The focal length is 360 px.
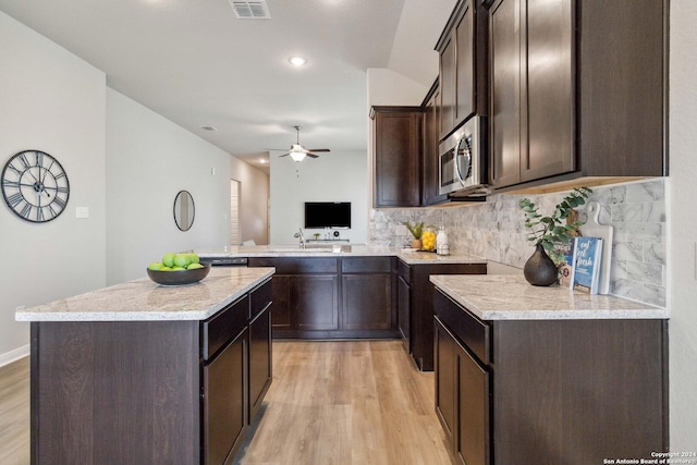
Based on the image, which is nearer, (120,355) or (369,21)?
(120,355)

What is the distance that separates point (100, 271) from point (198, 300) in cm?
324

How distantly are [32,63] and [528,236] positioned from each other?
427 centimetres

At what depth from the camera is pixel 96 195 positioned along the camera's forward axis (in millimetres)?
3920

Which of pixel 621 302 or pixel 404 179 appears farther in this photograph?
pixel 404 179

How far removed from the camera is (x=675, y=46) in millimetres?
1186

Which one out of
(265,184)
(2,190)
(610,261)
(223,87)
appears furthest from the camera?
(265,184)

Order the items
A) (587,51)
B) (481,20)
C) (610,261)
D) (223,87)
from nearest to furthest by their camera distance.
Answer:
(587,51), (610,261), (481,20), (223,87)

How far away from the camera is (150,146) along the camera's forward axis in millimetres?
5422

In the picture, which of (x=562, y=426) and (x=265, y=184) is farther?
(x=265, y=184)

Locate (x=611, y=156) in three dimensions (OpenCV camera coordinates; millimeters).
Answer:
(859, -249, 1188)

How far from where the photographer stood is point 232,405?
162 cm

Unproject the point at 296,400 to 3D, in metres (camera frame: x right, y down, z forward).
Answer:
(-0.35, 1.12, 2.44)

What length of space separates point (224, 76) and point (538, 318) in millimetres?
4276

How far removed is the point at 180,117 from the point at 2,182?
3.20 meters

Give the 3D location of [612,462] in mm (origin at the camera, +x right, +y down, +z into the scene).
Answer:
(885, 770, 1219)

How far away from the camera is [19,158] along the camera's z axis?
120 inches

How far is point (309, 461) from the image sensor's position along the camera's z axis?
1810mm

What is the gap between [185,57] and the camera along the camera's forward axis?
380 centimetres

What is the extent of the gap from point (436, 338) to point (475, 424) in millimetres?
633

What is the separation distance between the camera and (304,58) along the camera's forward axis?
12.6 ft

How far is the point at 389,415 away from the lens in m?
2.23

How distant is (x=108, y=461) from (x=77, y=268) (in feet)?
9.85
